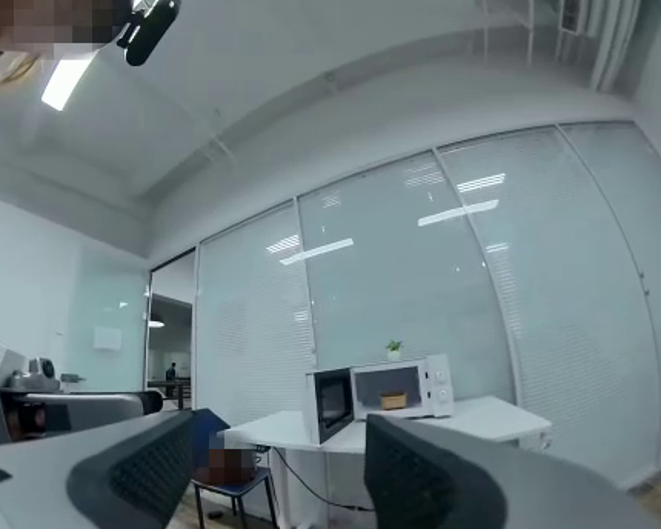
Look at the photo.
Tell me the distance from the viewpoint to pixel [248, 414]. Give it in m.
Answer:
roughly 1.320 metres
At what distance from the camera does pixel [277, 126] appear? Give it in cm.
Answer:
roughly 228.6 centimetres
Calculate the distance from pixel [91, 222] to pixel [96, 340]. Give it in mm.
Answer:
roughly 1365 millimetres
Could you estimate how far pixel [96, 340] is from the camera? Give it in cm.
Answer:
roughly 140.0 centimetres
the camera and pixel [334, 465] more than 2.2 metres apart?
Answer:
no
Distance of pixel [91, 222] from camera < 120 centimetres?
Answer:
no
